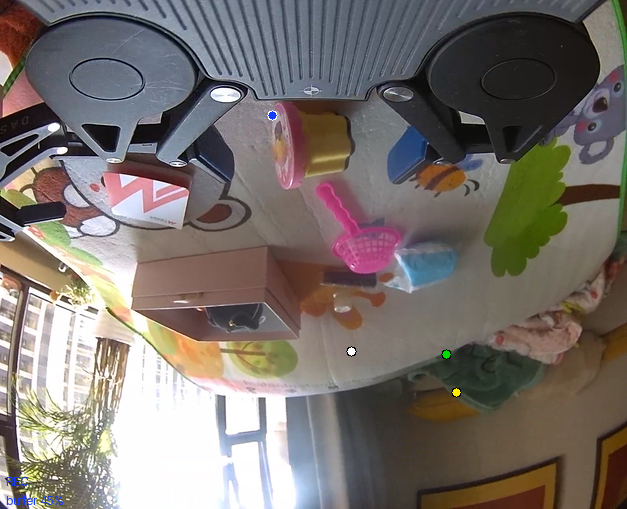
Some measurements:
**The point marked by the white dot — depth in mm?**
515

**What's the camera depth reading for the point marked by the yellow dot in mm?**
873

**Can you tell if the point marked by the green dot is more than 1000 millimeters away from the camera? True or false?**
false

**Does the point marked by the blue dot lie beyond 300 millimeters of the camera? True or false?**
false

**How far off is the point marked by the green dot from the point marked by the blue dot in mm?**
848

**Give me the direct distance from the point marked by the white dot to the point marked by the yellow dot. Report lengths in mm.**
657

